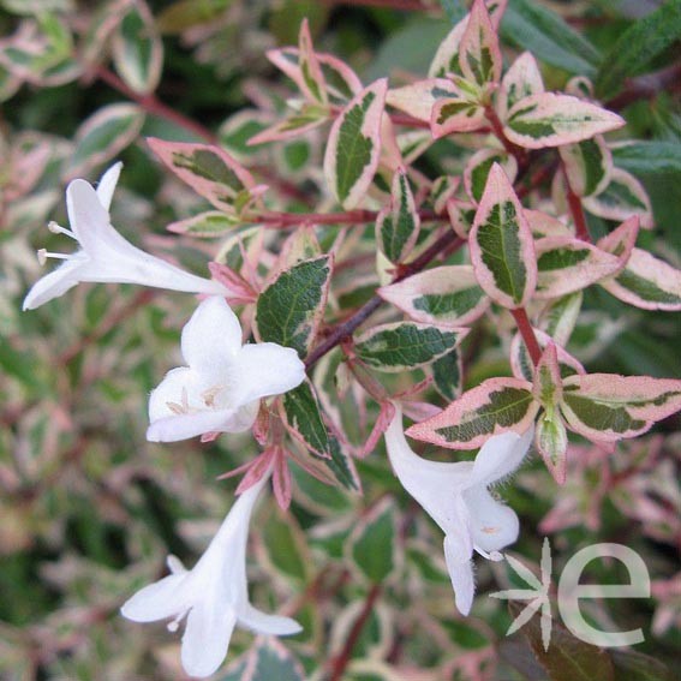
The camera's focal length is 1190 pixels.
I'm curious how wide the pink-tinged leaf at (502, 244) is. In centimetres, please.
0.6 cm
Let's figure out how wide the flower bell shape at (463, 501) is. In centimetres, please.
1.2 cm
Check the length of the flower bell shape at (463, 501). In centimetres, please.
2.1 cm
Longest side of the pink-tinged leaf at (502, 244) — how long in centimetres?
1.5 cm
